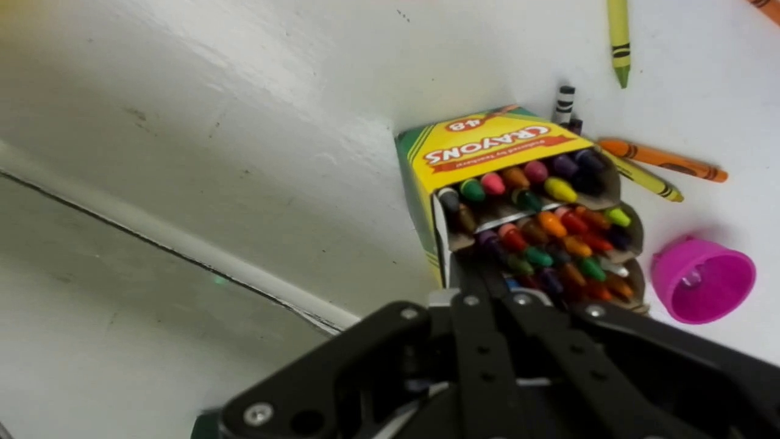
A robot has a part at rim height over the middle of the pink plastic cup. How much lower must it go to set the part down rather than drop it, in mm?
25 mm.
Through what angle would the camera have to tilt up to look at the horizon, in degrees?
63°.
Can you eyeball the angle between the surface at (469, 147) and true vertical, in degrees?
2°.
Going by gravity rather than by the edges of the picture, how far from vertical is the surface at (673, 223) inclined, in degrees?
90°.
